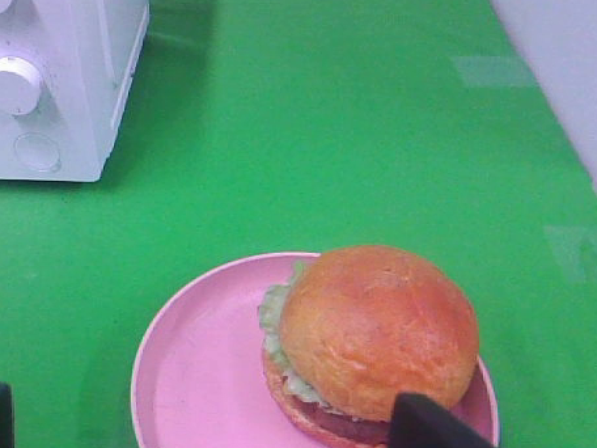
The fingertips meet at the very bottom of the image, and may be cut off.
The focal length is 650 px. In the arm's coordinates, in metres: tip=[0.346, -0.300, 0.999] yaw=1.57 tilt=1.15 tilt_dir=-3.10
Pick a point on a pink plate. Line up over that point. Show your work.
Pink plate: pixel (207, 419)
Spot straight below the gripper: below the image
Error right in the image ≈ -0.013 m
Error up in the image ≈ 0.144 m
Image right, in the arm's axes = (cos(yaw), sin(yaw)) = (cos(1.57), sin(1.57)) = (0.001, 1.000)
Image up, in the arm's axes = (-sin(yaw), cos(yaw)) = (-1.000, 0.001)
Move = error right × image right + error up × image up = -0.013 × (0.001, 1.000) + 0.144 × (-1.000, 0.001) = (-0.144, -0.013) m
Goal = tip + move = (0.346, -0.300) + (-0.144, -0.013) = (0.202, -0.313) m
Distance to move = √((-0.144)² + (-0.013)²) = 0.145 m
Already lined up (within 0.02 m)? 0.145 ≥ 0.02, so no
